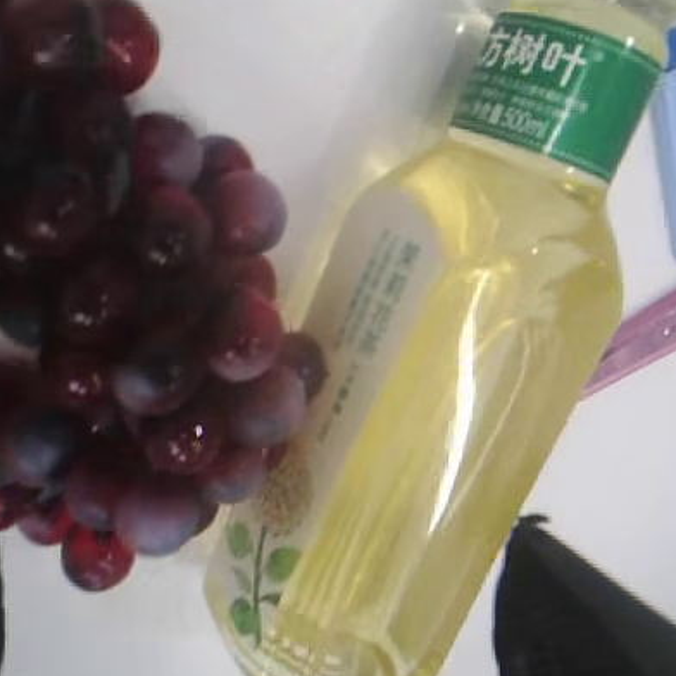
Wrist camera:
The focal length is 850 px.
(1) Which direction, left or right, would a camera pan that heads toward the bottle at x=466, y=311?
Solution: right
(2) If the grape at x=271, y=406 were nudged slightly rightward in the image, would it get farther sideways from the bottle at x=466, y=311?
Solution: no
